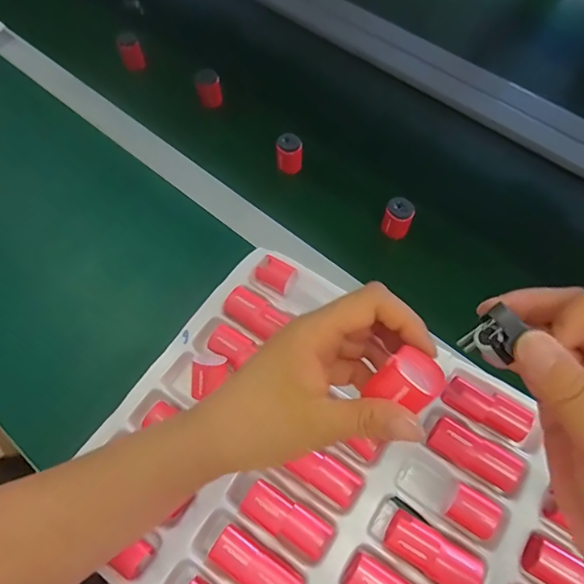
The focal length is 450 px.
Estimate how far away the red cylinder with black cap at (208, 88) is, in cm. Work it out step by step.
Edges: (204, 68), (212, 109)
Physical size ~ 5.4 cm
Size in the image = sqrt((212 - 204)**2 + (109 - 68)**2) = 42 px
Distance from the camera = focal length * physical size / size in the image = 450 * 5.4 / 42 = 57.9 cm
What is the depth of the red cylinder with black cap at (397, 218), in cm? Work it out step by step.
Edges: (405, 198), (389, 238)
Physical size ~ 4.9 cm
Size in the image = sqrt((405 - 389)**2 + (238 - 198)**2) = 43 px
Distance from the camera = focal length * physical size / size in the image = 450 * 4.9 / 43 = 51.3 cm
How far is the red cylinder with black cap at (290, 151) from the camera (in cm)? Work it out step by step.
Edges: (287, 133), (291, 175)
Physical size ~ 5.2 cm
Size in the image = sqrt((291 - 287)**2 + (175 - 133)**2) = 42 px
Distance from the camera = focal length * physical size / size in the image = 450 * 5.2 / 42 = 55.7 cm
